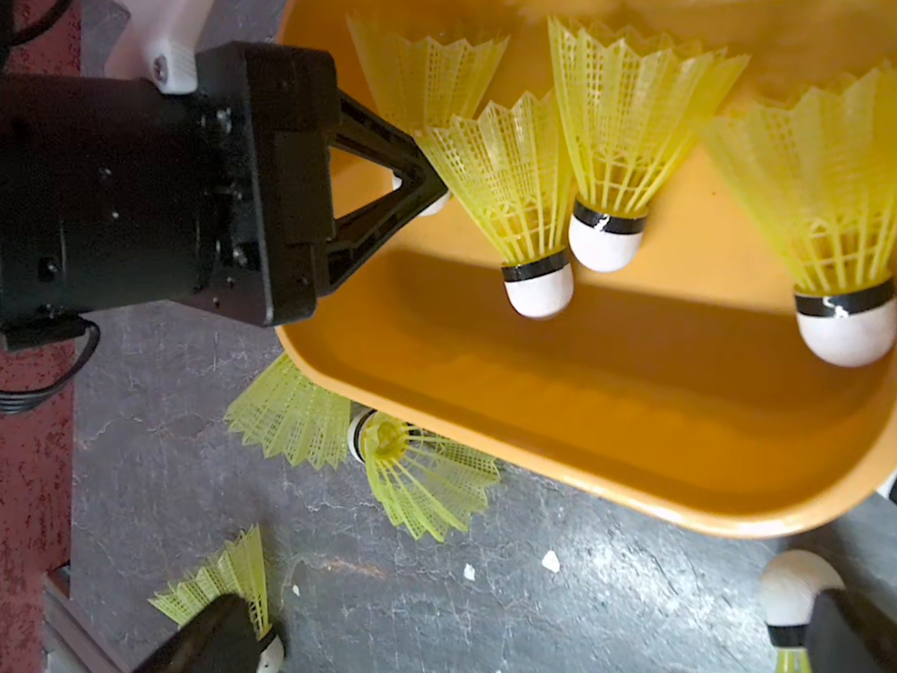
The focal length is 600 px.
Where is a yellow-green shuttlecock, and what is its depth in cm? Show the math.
Pixel: (430, 476)
Endpoints: (355, 457), (484, 509)
Size in the image = sqrt((484 - 355)**2 + (509 - 457)**2) = 139 px
True size ~ 6.2 cm
Depth = focal length * true size / size in the image = 600 * 6.2 / 139 = 26.8 cm
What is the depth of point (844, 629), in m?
0.09
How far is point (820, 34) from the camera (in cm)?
19.2
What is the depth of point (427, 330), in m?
0.28
